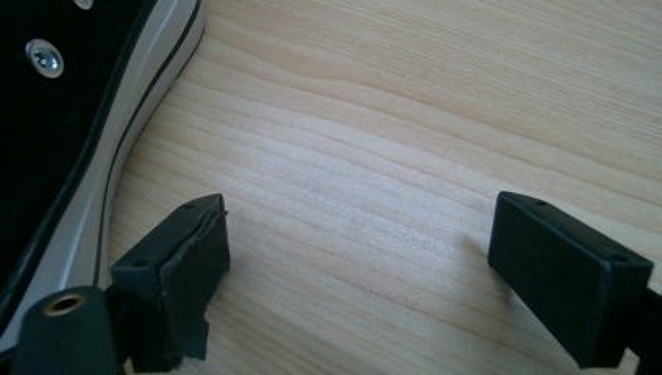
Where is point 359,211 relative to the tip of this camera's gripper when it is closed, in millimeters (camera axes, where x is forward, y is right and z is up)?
(2, 1, -2)

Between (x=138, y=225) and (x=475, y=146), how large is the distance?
0.122 m

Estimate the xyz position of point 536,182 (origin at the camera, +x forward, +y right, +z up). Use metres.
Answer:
(0.121, 0.074, 0.002)

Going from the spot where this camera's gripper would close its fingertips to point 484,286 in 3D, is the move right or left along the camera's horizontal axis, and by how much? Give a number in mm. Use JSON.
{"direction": "right", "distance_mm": 39}

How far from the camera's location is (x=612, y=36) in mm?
156

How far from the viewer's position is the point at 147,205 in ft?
0.374

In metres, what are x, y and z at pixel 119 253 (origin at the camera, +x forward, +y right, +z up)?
(0.106, -0.066, -0.021)

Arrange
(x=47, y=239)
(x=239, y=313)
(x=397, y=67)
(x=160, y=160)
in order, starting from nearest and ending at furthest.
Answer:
1. (x=47, y=239)
2. (x=239, y=313)
3. (x=160, y=160)
4. (x=397, y=67)

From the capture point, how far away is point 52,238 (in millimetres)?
76

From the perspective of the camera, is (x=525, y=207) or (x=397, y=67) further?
(x=397, y=67)

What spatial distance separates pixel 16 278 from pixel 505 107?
159 millimetres

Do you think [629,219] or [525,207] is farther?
[629,219]

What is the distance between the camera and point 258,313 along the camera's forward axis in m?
0.100

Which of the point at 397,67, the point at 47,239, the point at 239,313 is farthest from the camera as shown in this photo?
the point at 397,67

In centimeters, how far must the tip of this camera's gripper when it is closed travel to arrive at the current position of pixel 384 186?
1.4

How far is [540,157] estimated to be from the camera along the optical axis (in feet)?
0.413

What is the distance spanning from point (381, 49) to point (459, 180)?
70mm

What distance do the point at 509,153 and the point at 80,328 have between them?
0.437ft

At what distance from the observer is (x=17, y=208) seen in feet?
0.233

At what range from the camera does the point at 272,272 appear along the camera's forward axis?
105mm

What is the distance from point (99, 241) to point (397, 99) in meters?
0.113

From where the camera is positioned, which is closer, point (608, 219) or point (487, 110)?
point (608, 219)

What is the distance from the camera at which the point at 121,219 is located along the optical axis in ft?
0.366

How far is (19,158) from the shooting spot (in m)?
0.072

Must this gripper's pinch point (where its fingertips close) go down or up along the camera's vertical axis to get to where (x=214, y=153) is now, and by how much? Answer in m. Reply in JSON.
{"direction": "up", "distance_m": 0.019}

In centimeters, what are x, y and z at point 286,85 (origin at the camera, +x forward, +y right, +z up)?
(14.0, -1.8, 4.2)

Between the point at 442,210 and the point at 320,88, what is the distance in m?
0.068
